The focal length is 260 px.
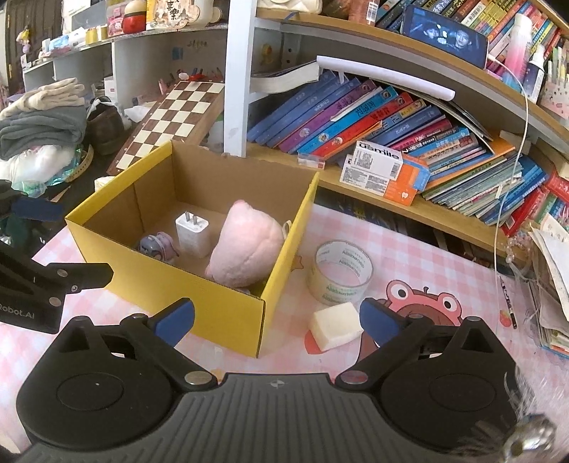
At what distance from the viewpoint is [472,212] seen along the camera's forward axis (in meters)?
0.458

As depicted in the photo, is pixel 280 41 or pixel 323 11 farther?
pixel 280 41

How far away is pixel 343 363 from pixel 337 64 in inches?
15.54

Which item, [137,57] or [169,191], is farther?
[137,57]

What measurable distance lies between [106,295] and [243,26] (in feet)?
1.471

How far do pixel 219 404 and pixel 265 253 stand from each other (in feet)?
0.728

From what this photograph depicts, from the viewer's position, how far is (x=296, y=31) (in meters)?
0.410

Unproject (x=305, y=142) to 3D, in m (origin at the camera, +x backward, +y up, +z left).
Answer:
(-0.514, 0.192, -0.060)

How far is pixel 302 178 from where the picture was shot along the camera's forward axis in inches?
13.83

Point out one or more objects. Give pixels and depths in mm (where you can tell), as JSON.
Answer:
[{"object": "white foam block", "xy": [334, 326], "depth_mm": 277}, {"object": "pink plush toy", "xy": [245, 249], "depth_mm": 266}, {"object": "small purple-grey toy", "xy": [157, 245], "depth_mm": 289}, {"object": "pen", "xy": [508, 302]}, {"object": "yellow cardboard box", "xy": [170, 287], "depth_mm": 223}, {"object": "white charger plug", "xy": [192, 233], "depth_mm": 329}]

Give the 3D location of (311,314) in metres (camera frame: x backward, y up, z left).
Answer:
(-0.319, -0.096, -0.044)

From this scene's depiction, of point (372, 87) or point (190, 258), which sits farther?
point (372, 87)

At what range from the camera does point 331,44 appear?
0.517 metres

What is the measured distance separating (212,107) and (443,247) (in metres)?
0.611

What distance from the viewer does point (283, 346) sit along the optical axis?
283mm

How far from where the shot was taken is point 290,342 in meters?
0.288

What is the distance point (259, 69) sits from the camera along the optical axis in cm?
49.5

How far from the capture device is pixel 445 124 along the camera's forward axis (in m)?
0.380
